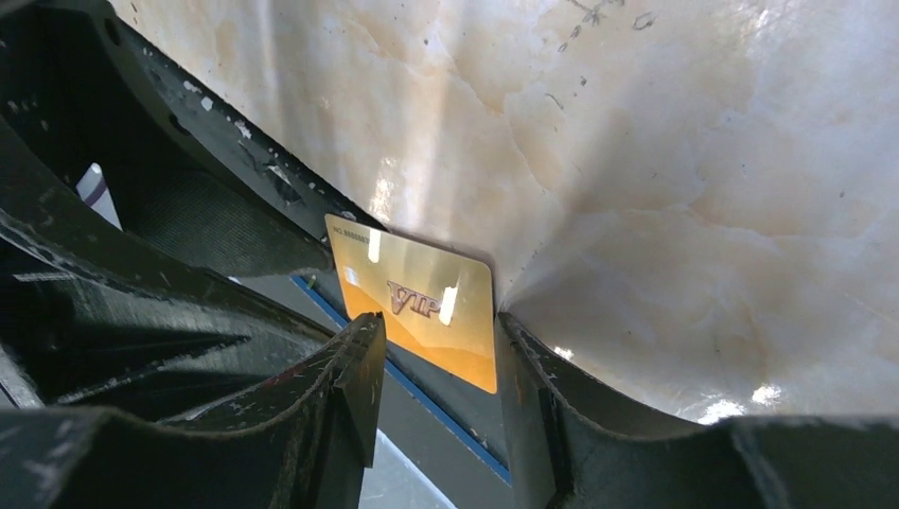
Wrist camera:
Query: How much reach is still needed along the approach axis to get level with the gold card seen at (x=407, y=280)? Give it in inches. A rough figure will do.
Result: About 1 inch.
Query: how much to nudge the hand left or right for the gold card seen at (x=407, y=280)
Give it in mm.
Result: 12 millimetres left to line up with the gold card seen at (x=407, y=280).
